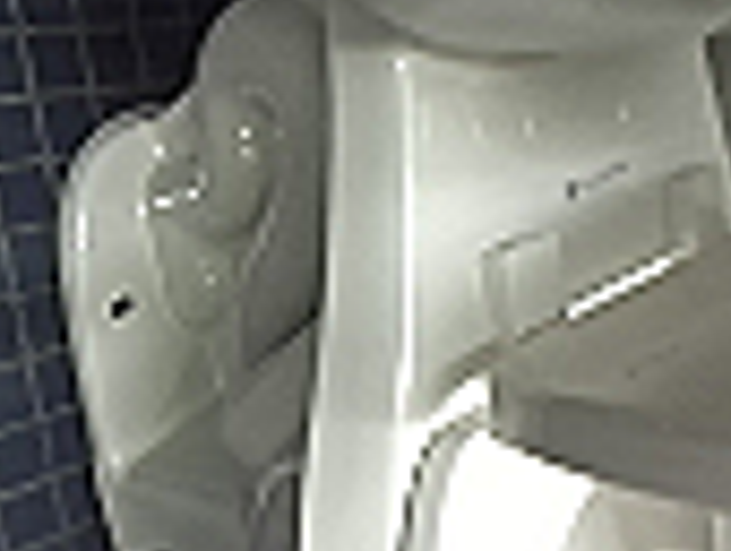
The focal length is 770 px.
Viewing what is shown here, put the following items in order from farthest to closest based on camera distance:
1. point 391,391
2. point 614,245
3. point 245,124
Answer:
point 245,124, point 614,245, point 391,391

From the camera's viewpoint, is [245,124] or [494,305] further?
[245,124]

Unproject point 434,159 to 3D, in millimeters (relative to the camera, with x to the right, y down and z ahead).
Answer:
(26, -45, 304)

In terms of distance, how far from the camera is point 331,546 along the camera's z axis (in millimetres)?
310

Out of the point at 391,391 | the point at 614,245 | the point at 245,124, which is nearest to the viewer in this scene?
the point at 391,391

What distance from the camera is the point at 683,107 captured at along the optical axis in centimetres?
42.4

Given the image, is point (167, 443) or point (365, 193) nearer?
point (365, 193)

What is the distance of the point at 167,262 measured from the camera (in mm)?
630

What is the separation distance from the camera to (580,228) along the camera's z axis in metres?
0.36

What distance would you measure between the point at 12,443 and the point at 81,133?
0.26m

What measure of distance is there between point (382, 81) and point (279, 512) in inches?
10.03

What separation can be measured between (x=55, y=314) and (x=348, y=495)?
1.286ft

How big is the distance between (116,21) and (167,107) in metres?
0.09

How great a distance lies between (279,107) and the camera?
0.49 meters

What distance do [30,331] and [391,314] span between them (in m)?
0.41

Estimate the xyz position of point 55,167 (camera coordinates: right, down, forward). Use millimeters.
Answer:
(-254, -88, 608)

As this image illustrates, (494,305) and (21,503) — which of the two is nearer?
(494,305)

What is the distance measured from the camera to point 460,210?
1.028 ft

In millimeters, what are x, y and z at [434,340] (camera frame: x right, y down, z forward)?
(26, 25, 303)

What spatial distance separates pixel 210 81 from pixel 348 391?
0.30m

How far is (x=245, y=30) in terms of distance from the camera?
1.618 ft

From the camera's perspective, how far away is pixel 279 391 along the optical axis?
16.69 inches

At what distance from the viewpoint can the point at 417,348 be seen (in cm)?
29.9
